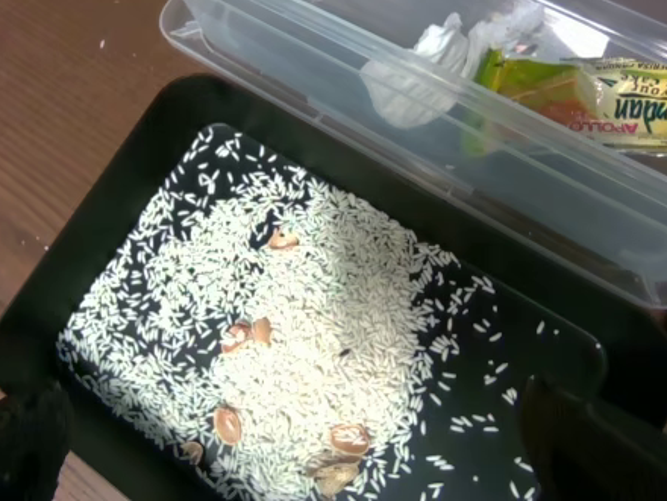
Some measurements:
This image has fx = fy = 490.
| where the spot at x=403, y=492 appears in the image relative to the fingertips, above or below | below |
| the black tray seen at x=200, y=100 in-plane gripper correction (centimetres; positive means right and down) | [-4.9, -1.6] |
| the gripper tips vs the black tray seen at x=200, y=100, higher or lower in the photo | lower |
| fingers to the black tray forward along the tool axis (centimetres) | 20.5 |
